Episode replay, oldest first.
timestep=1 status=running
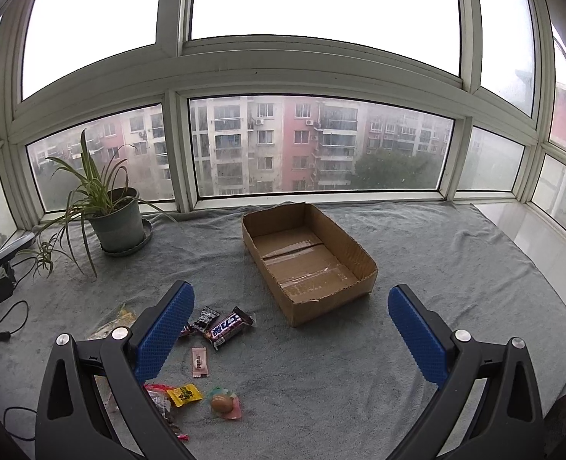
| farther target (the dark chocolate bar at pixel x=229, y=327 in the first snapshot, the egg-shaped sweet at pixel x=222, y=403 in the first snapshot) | dark chocolate bar |
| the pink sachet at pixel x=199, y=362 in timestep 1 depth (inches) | 11.0 |
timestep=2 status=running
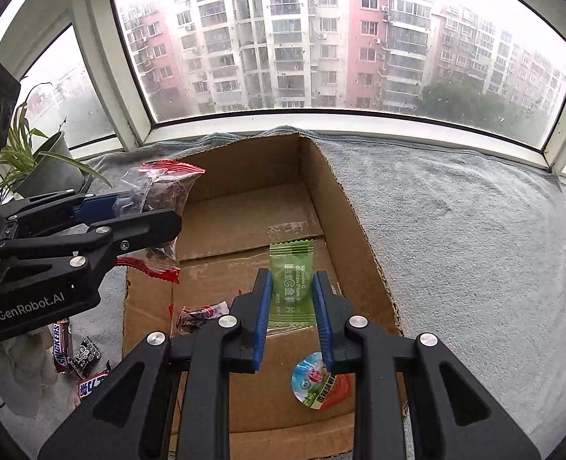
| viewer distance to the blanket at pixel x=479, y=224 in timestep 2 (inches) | 8.2 |
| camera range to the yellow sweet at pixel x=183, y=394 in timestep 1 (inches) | 8.9 |
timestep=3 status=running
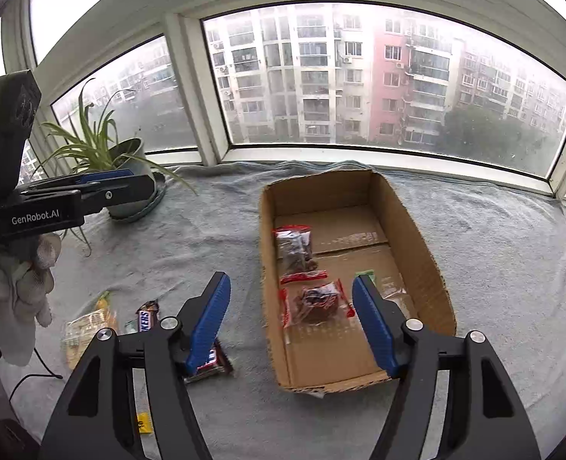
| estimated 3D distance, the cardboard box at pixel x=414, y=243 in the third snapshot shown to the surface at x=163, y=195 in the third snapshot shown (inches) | 17.3 |
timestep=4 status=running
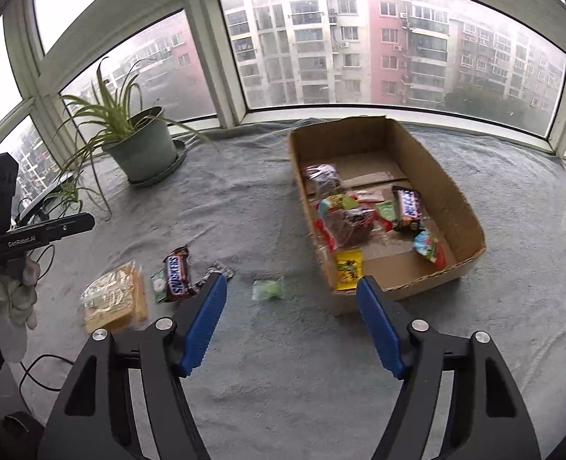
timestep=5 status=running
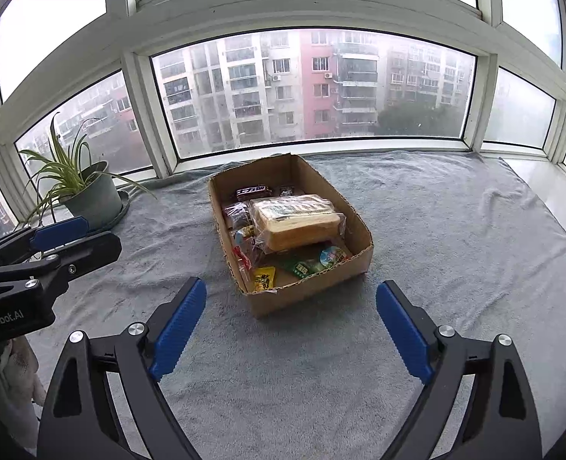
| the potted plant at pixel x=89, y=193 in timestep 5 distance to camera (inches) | 13.7 |
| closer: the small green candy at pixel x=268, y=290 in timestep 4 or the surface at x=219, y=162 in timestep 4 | small green candy at pixel x=268, y=290 in timestep 4 |
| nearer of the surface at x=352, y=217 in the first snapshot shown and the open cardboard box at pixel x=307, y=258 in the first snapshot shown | open cardboard box at pixel x=307, y=258 in the first snapshot shown |
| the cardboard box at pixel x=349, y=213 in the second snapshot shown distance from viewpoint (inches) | 6.5 |
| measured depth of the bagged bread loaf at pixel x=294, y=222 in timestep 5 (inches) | 11.2 |
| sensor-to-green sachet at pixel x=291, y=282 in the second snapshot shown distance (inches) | 4.7 |
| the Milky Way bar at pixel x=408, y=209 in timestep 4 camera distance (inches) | 9.5 |
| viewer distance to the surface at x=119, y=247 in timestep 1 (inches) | 17.4 |
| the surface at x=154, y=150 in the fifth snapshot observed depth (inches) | 18.0 |
